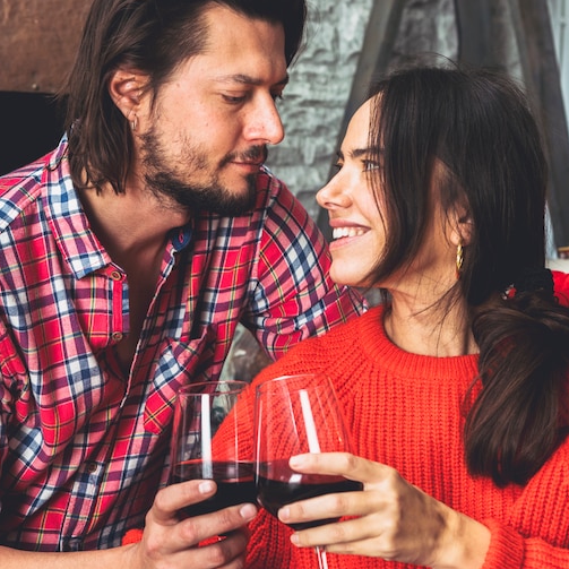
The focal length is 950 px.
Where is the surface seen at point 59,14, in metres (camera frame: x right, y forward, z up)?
(-0.58, 2.42, 0.69)

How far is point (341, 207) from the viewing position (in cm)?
138

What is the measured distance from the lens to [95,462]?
1575 millimetres

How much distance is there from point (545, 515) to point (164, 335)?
2.46ft

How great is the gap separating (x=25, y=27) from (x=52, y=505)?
1.32 m

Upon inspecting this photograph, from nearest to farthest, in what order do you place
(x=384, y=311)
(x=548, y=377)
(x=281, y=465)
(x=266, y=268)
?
(x=281, y=465)
(x=548, y=377)
(x=384, y=311)
(x=266, y=268)

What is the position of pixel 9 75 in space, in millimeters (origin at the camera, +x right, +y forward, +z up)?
(-687, 2365, 523)

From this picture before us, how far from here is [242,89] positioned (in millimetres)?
1646

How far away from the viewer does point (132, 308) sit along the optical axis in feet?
5.45

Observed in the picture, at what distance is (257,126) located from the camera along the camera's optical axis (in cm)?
166

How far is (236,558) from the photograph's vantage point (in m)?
1.10

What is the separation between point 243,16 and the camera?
168cm

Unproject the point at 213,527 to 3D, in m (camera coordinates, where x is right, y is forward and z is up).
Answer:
(-0.08, 1.01, -0.26)

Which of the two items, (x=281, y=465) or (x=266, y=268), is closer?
(x=281, y=465)

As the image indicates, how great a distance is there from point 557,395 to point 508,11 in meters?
2.64

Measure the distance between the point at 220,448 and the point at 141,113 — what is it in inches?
35.5

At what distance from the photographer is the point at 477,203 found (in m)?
1.36

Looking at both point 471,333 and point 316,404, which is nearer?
point 316,404

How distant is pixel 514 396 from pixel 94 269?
69 cm

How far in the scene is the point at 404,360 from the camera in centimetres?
137

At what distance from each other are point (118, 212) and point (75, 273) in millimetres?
174

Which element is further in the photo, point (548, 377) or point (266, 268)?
point (266, 268)

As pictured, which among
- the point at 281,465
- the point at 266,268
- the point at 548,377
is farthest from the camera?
the point at 266,268
